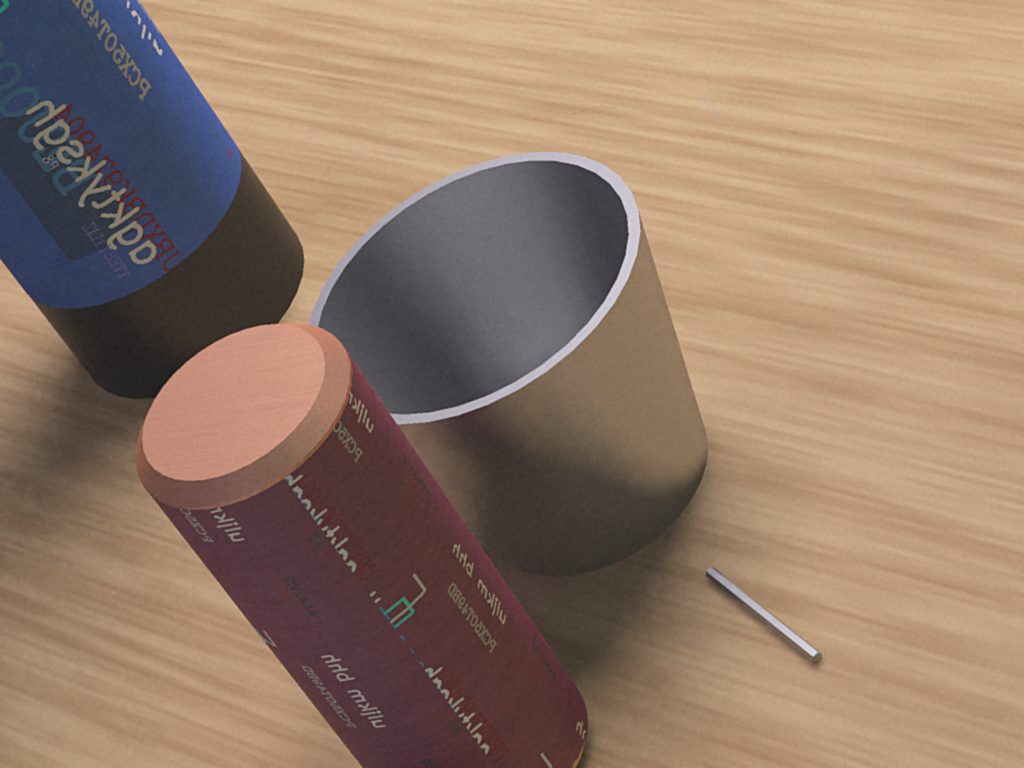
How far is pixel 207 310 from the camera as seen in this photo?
897 millimetres

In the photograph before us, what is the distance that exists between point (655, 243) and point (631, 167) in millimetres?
37

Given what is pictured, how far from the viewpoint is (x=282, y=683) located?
806 mm

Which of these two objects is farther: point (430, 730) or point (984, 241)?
point (984, 241)

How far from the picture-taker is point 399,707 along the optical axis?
0.699 m

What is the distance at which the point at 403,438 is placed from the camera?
685 mm

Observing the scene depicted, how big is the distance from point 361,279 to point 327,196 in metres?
0.162

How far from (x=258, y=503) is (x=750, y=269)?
22.5cm

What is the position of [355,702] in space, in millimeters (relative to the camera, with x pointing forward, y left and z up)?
(699, 35, -72)

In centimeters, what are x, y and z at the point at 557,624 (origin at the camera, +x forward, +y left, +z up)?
(77.6, -1.1, -6.0)

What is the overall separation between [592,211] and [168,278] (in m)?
0.159

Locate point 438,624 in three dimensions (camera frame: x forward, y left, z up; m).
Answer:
(0.691, 0.016, -0.054)

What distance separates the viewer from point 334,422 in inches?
25.84

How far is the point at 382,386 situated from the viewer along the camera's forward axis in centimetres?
78.9

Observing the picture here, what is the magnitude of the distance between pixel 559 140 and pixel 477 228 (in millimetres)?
123

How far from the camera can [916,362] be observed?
78.4 centimetres

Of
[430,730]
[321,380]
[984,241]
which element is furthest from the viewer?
[984,241]

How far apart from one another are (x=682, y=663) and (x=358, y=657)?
9.7cm

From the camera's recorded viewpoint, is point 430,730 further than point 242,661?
No

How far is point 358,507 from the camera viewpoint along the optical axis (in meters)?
0.666

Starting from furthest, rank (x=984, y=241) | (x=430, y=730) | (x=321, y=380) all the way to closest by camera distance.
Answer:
(x=984, y=241)
(x=430, y=730)
(x=321, y=380)

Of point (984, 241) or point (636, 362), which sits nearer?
point (636, 362)

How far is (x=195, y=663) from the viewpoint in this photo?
82.6 centimetres
